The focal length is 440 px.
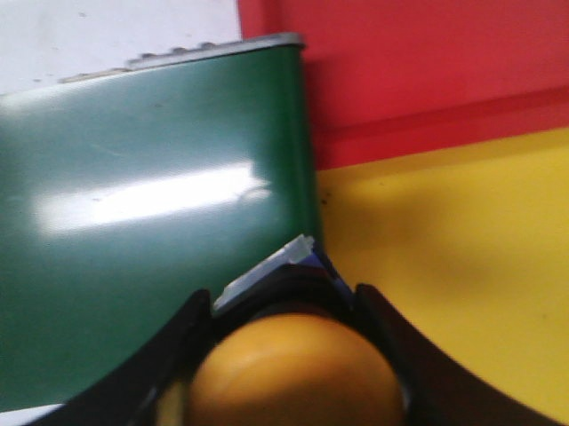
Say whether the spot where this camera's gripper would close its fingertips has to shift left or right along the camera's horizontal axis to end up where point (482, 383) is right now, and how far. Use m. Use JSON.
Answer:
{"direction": "right", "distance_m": 0.029}

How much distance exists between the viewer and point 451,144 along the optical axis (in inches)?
9.18

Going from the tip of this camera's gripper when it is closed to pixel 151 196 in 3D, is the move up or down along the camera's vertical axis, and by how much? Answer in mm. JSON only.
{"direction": "up", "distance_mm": 35}

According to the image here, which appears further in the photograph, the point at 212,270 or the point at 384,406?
the point at 212,270

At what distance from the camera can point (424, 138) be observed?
0.767ft

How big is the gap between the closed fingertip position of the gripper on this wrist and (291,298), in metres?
0.008

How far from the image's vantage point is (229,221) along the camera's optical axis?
20.2 cm

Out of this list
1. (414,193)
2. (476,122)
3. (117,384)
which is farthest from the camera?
(414,193)

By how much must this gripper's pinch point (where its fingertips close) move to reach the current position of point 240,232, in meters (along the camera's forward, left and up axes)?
(0.086, 0.022, 0.018)

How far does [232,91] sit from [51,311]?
13.3cm

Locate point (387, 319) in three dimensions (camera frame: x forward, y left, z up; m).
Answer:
(0.094, -0.022, -0.025)

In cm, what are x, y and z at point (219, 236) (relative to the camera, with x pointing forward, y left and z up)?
(20.3, 2.9, -1.6)

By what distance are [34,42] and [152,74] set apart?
12.6cm

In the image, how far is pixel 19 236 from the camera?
0.675 ft

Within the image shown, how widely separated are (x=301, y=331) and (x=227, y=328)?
3.8 centimetres

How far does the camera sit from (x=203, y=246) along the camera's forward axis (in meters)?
0.203

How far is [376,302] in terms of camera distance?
0.103 meters

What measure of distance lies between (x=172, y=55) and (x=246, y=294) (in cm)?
13.1

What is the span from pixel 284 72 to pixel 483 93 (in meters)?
0.130

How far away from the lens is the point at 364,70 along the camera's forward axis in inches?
10.30

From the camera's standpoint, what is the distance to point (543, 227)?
26.4cm

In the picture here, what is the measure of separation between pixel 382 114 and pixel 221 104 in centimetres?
10.7

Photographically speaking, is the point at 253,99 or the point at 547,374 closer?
the point at 253,99

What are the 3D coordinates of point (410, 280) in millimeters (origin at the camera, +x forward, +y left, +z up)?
(269, -79, -48)

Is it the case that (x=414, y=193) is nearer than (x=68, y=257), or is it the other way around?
(x=68, y=257)

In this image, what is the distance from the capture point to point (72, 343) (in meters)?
0.208

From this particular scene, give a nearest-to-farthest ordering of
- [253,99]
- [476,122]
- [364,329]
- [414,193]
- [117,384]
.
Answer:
[117,384]
[364,329]
[253,99]
[476,122]
[414,193]
